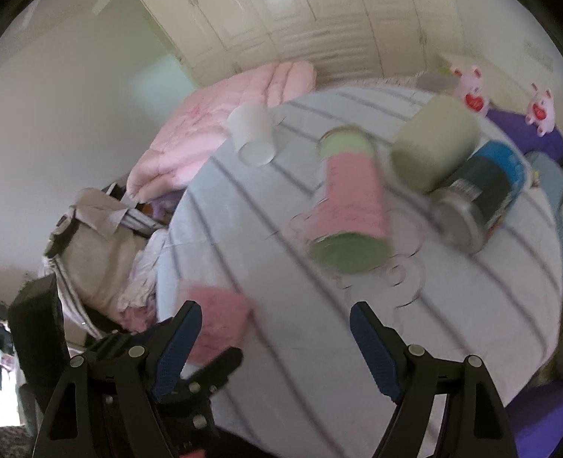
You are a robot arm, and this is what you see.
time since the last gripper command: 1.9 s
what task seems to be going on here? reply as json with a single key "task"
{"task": "picking up or arranging objects on a table"}

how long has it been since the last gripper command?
1.9 s

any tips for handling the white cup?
grip it gently so it doesn't get crushed

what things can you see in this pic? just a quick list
gripper, round table, cans, white cup, pink cushion

is the beige can at (434, 148) more distant from the lens than the point at (290, 49)
Return a boolean.
False

